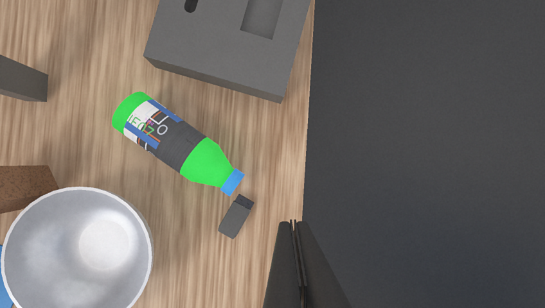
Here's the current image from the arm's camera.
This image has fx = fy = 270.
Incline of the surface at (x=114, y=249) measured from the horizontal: 0 degrees
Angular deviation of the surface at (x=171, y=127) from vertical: 59 degrees
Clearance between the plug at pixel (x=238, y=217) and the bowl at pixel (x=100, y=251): 7.0 centimeters
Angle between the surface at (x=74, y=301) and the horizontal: 57 degrees
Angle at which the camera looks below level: 86 degrees
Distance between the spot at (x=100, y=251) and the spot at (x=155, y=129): 16.5 centimeters
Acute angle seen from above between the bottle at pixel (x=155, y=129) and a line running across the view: 35 degrees
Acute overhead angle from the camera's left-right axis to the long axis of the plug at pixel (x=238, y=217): 60 degrees
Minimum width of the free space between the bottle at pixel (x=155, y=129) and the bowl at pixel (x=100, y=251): 5.3 centimeters
